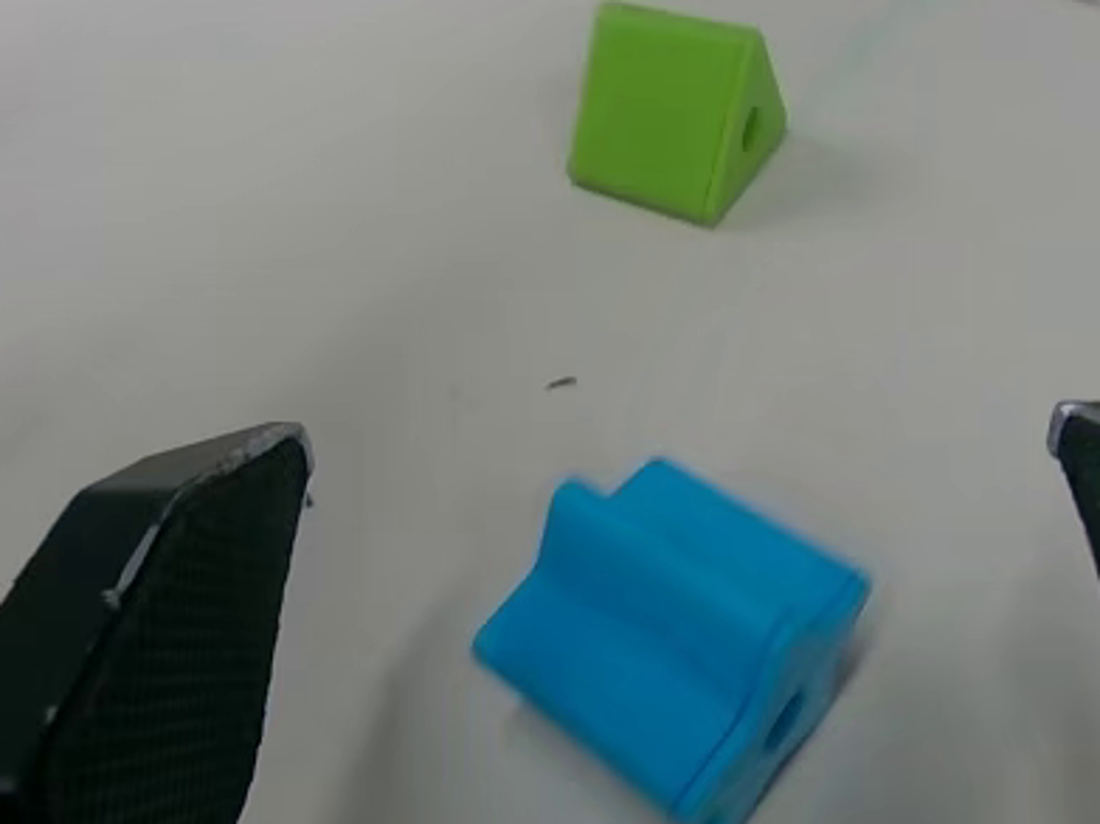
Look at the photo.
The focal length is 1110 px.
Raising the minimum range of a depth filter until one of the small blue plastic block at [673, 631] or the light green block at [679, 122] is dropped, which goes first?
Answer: The small blue plastic block
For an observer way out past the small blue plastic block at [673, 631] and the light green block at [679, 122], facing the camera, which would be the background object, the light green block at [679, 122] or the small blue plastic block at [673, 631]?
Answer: The small blue plastic block
